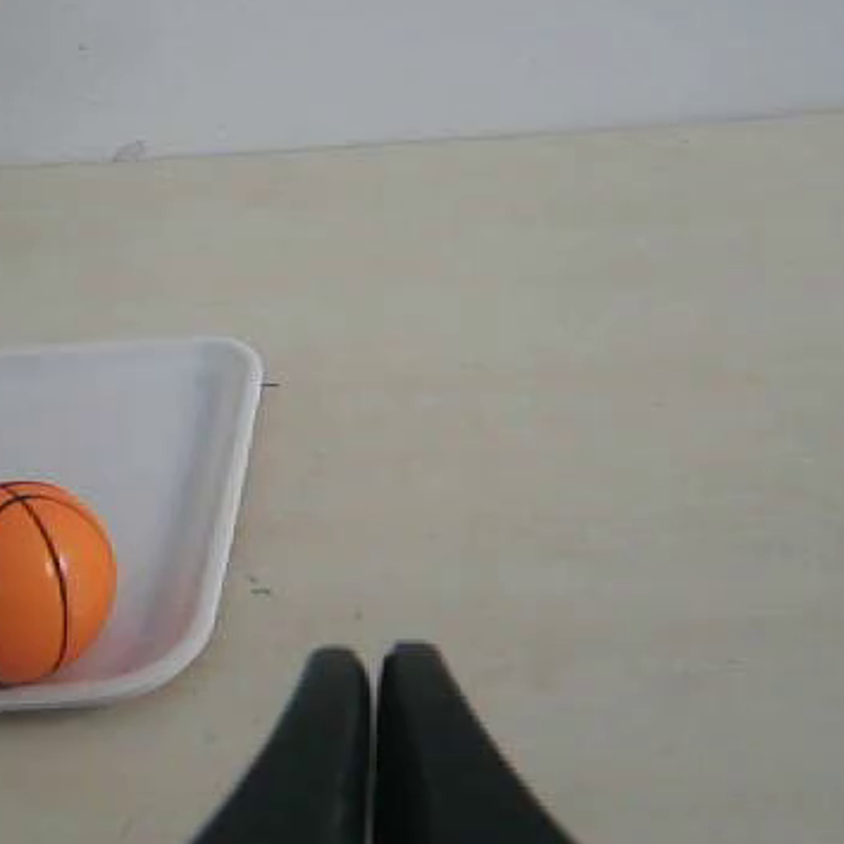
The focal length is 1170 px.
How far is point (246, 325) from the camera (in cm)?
53.3
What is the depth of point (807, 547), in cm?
38.2
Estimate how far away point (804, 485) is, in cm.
40.7
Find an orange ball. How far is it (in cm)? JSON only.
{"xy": [10, 563], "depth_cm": 32.8}
